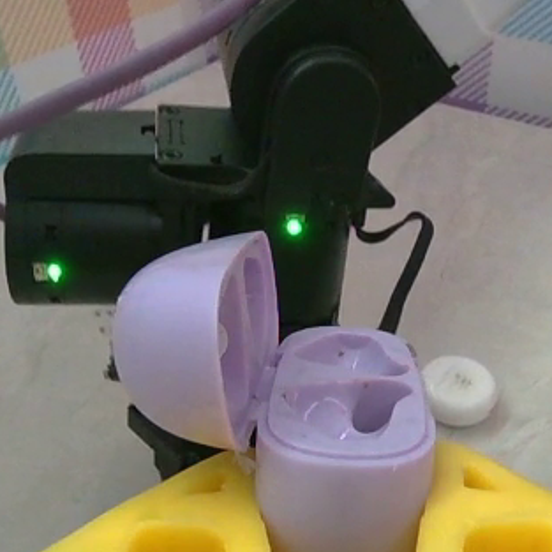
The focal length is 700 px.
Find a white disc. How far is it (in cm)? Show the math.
Pixel: (462, 392)
Edges: (452, 356), (472, 424)
Apparent span = √((472 − 452)² + (424 − 356)²) = 71 px
Actual span ≈ 4.5 cm
Depth = focal length × actual span ÷ apparent span = 700 × 4.5 ÷ 71 = 44.4 cm
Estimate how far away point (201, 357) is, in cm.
7.6
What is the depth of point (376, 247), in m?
0.575
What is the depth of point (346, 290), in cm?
52.9
